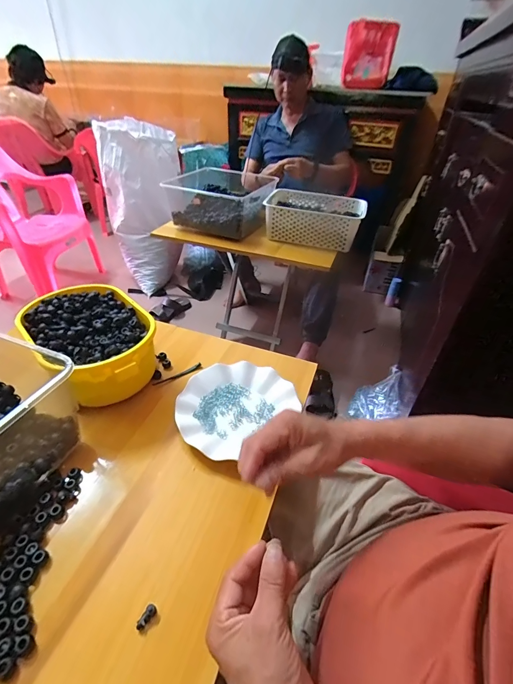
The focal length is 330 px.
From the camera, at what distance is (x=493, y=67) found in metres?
1.098

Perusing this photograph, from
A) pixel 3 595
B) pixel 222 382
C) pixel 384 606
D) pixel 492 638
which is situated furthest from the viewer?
pixel 222 382

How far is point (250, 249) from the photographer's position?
1.041 metres

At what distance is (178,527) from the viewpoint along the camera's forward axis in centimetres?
40.0

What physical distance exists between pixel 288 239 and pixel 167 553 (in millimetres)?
923

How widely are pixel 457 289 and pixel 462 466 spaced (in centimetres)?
64.0

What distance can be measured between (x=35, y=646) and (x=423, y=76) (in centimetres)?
212.1

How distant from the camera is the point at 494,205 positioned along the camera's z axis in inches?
26.23

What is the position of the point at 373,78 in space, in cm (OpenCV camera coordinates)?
(54.4, -122.8, 154.2)

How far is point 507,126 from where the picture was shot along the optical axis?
0.600m

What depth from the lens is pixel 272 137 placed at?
1.567 meters

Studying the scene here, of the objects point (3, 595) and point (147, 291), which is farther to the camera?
point (147, 291)

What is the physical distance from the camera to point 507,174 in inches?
23.93

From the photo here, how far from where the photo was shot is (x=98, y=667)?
0.294 metres

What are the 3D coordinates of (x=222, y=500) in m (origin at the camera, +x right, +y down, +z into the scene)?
(-0.044, 0.203, 0.426)

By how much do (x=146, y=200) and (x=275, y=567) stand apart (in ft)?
5.751

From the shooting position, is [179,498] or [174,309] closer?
[179,498]

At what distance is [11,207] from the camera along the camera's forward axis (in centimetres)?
166.5

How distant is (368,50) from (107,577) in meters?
2.040

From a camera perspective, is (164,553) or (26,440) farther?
(26,440)

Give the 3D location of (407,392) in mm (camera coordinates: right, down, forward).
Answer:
(464, 156, 1018)

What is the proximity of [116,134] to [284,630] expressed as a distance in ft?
5.808

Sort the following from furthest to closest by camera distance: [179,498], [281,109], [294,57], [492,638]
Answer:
[281,109]
[294,57]
[179,498]
[492,638]
